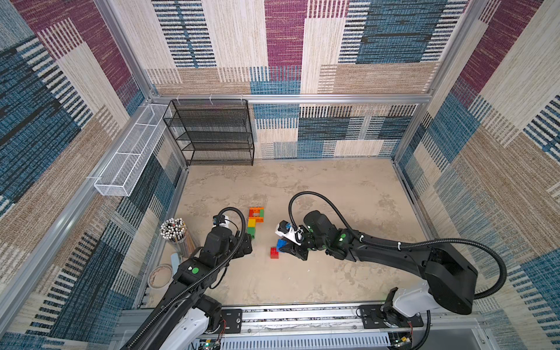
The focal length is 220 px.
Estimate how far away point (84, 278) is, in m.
0.635
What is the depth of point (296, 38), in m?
0.794
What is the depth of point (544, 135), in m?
0.554
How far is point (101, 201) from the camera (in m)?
0.698
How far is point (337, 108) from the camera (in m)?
1.042
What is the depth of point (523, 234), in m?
0.611
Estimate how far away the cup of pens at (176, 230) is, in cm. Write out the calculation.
Edges: (165, 220), (186, 241)
Physical size ≈ 10.6 cm
Apparent size = √((186 − 165)² + (241 − 220)²) = 30 px
Depth = focal length × physical size ÷ apparent size = 220 × 10.6 ÷ 30 = 77.7 cm
